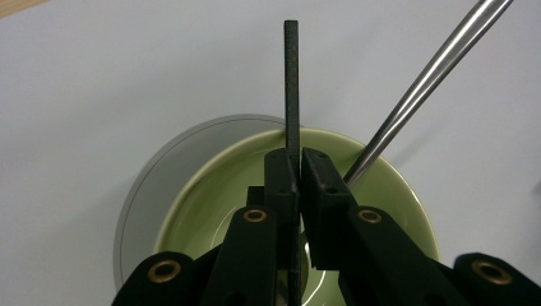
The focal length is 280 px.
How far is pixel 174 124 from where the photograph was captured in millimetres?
175

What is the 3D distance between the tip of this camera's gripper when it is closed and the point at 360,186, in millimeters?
49

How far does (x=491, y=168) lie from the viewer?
0.760ft

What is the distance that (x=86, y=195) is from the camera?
6.09 inches

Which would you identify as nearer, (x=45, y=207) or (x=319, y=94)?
(x=45, y=207)

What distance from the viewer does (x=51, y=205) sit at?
0.491 ft

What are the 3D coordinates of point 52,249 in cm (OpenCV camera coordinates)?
(-11.5, 5.1, 14.6)

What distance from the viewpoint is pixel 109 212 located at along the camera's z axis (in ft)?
0.51

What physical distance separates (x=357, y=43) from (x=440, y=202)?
14.1cm

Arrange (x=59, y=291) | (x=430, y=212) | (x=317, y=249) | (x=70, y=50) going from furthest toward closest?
(x=430, y=212)
(x=70, y=50)
(x=59, y=291)
(x=317, y=249)

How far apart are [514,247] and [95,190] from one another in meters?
0.31

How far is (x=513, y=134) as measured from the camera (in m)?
0.25

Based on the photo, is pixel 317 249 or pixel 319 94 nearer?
pixel 317 249

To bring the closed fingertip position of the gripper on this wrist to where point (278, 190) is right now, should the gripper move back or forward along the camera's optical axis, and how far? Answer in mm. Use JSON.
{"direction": "back", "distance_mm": 33}

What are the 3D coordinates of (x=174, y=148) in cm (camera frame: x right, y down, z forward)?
(-5.9, -0.3, 17.0)

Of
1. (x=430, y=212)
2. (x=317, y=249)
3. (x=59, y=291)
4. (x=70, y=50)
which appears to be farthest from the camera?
(x=430, y=212)

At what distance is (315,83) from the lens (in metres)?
0.21

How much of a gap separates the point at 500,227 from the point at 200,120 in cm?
24.8

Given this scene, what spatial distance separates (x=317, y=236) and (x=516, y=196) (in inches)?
9.72

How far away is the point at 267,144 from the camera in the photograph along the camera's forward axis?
0.10 metres

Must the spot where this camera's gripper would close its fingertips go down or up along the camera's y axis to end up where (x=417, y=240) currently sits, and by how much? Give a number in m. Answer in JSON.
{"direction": "down", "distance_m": 0.034}

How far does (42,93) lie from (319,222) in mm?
177

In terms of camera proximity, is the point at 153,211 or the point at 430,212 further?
the point at 430,212

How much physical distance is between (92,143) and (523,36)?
0.39m

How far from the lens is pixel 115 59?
0.17 metres

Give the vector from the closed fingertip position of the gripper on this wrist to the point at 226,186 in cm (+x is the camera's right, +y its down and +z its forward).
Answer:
(-3.1, 0.9, 1.9)

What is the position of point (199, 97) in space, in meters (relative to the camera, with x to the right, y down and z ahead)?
(-0.047, -0.037, 0.183)
